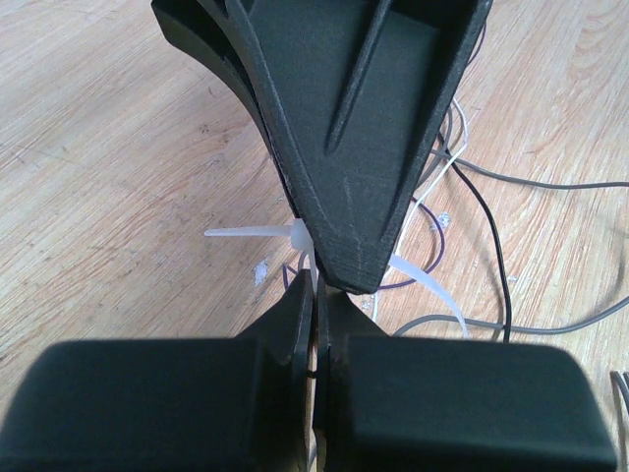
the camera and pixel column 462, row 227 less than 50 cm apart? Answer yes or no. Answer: yes
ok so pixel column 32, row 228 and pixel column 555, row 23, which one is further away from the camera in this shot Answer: pixel column 555, row 23
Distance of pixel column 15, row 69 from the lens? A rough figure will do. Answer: ~33 cm
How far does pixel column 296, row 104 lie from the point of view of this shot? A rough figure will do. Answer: ~9 cm
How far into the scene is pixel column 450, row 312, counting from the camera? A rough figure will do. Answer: ~21 cm
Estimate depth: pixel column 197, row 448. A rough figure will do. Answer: ~3 cm
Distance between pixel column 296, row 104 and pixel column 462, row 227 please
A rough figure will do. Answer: ~18 cm
